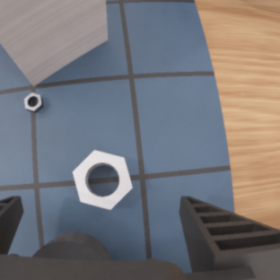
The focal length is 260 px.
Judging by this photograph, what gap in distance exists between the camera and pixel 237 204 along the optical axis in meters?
0.141

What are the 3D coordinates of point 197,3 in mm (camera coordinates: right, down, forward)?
(42, -96, 165)

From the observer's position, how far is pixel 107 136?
5.53 inches

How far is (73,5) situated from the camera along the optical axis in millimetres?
104

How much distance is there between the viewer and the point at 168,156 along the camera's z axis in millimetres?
141

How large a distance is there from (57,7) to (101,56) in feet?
0.173

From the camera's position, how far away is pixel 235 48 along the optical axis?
16.1 cm

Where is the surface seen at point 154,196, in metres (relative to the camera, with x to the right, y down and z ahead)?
(0.008, 0.030, 0.137)

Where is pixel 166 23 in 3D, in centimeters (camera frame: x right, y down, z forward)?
(1.8, -7.5, 15.8)

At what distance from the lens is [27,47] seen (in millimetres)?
108

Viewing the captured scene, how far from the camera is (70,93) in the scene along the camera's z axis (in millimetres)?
143

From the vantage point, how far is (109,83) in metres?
0.146

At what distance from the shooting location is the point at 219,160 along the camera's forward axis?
14.4 centimetres
